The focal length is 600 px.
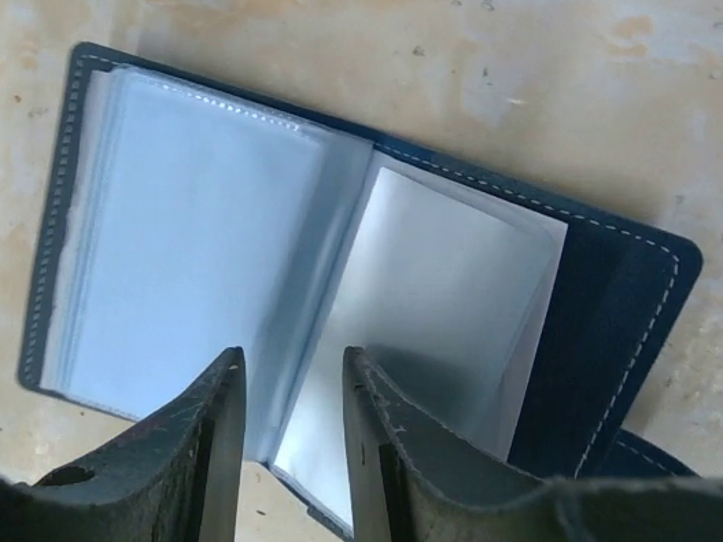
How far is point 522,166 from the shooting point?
0.467 feet

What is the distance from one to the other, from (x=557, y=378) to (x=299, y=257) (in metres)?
0.07

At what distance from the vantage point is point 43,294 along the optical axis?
165mm

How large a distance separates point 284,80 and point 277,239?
0.04 metres

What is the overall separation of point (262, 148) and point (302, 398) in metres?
0.07

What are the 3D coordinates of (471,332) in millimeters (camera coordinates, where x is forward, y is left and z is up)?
(144, -26, -15)

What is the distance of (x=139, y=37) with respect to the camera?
169mm

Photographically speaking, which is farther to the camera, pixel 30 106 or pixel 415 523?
pixel 30 106

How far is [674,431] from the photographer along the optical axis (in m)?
0.14

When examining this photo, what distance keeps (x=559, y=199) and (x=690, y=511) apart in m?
0.11

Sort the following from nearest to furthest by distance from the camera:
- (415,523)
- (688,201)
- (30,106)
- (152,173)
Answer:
(415,523), (688,201), (152,173), (30,106)

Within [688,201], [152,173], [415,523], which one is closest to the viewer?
[415,523]

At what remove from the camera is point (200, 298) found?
161 millimetres

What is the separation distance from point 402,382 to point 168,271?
70 mm

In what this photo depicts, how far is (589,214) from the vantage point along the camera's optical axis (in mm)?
136

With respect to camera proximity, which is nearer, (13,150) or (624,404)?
(624,404)

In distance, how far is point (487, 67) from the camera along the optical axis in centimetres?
14.1

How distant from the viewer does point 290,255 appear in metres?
0.16

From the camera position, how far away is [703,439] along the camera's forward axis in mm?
140

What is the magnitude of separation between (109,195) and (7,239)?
7.1 centimetres

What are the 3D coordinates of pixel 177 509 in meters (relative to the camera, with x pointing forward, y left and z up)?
(0.067, 0.021, -0.028)

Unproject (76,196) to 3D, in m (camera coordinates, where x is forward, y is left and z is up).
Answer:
(0.158, 0.079, 0.021)

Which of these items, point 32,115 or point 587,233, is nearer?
point 587,233
